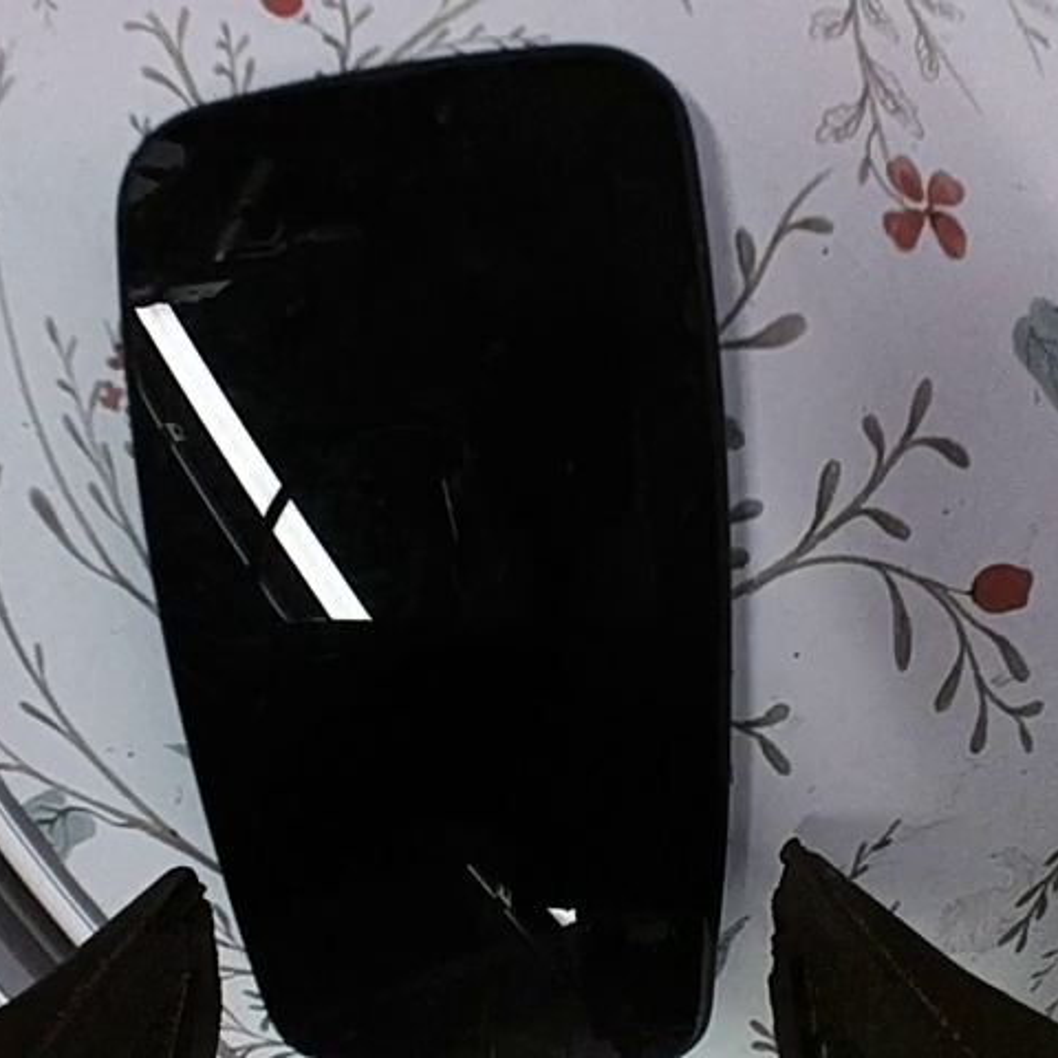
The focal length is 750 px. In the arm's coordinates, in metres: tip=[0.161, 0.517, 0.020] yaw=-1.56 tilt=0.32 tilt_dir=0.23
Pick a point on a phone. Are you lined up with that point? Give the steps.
Phone: pixel (437, 554)
Spot straight below the gripper: (495, 897)
Error right in the image ≈ -0.006 m
Error up in the image ≈ 0.049 m
Image right, in the arm's axes = (cos(yaw), sin(yaw)) = (cos(-1.56), sin(-1.56)) = (0.011, -1.000)
Image up, in the arm's axes = (-sin(yaw), cos(yaw)) = (1.000, 0.011)
Move = error right × image right + error up × image up = -0.006 × (0.011, -1.000) + 0.049 × (1.000, 0.011) = (0.049, 0.007) m
Target = tip + move = (0.161, 0.517) + (0.049, 0.007) = (0.210, 0.524) m
Distance to move = √(0.049² + 0.007²) = 0.049 m
Lined up (within 0.02 m)? 0.049 ≥ 0.02, so no
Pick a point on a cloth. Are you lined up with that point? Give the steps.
Cloth: pixel (942, 441)
Spot straight below the gripper: (495, 897)
Error right in the image ≈ 0.061 m
Error up in the image ≈ 0.062 m
Image right, in the arm's axes = (cos(yaw), sin(yaw)) = (cos(-1.56), sin(-1.56)) = (0.011, -1.000)
Image up, in the arm's axes = (-sin(yaw), cos(yaw)) = (1.000, 0.011)
Move = error right × image right + error up × image up = 0.061 × (0.011, -1.000) + 0.062 × (1.000, 0.011) = (0.063, -0.060) m
Target = tip + move = (0.161, 0.517) + (0.063, -0.060) = (0.224, 0.457) m
Distance to move = √(0.063² + (-0.060)²) = 0.087 m
Lined up (within 0.02 m)? 0.087 ≥ 0.02, so no
